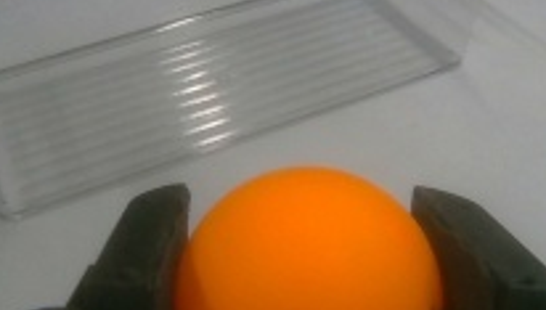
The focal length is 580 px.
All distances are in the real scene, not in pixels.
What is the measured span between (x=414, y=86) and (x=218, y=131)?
0.11 m

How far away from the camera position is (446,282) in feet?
0.26

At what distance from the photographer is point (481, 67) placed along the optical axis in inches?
12.75

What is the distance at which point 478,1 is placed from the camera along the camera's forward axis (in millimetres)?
295

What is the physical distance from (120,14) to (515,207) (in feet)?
0.72

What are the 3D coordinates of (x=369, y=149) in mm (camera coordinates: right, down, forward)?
(46, -2, 279)

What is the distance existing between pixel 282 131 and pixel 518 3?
187 mm

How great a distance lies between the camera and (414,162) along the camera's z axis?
0.893ft

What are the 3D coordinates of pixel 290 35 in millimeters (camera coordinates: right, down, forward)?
(7, -51, 252)

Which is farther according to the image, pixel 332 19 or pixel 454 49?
pixel 454 49

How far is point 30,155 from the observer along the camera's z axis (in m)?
0.23

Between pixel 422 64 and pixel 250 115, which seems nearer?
pixel 250 115

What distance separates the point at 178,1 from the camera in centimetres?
32.3

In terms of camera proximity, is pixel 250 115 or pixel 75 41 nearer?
pixel 250 115

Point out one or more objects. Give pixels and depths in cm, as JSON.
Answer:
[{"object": "orange ball", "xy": [308, 300], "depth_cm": 6.2}, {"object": "bin", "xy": [202, 43], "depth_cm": 23.3}]

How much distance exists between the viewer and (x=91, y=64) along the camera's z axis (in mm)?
216

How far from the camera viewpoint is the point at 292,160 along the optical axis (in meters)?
0.27

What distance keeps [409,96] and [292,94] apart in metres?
0.07
